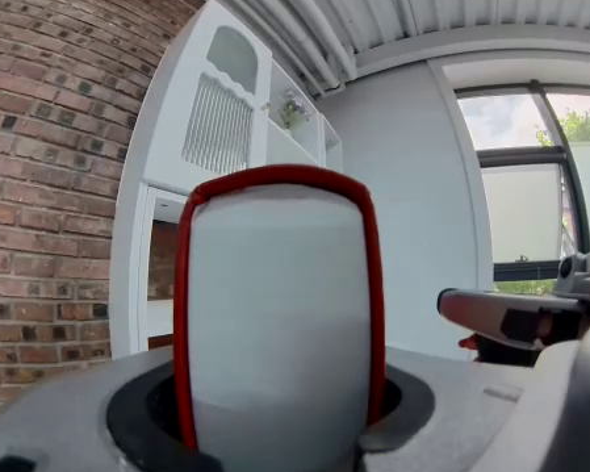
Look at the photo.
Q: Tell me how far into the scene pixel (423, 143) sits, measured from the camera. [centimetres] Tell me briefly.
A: Close to 119.4 centimetres.
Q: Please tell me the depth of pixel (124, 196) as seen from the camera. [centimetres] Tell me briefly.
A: Roughly 34.1 centimetres from the viewpoint.
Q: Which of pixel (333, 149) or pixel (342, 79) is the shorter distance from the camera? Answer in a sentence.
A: Pixel (333, 149) sits closer.
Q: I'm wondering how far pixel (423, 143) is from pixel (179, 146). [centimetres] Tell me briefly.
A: 148.2 centimetres
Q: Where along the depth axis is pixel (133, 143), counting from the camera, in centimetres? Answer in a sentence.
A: The depth is 38.1 centimetres.
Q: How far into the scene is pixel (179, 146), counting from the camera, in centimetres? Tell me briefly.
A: Looks like 31.9 centimetres.
